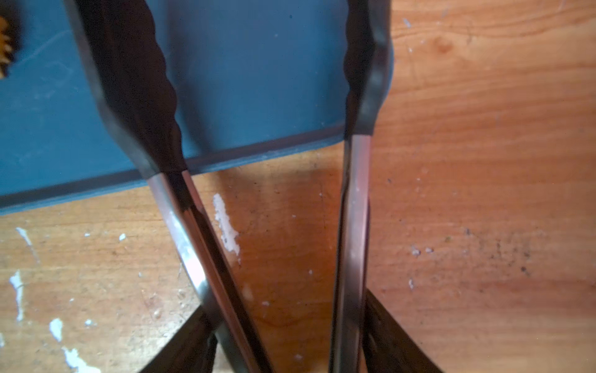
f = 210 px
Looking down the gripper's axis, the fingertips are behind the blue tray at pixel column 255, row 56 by 2.1 in.
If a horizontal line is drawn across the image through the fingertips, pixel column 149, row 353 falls below it.
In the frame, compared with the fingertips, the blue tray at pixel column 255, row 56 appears higher.
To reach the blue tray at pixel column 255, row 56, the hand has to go left.
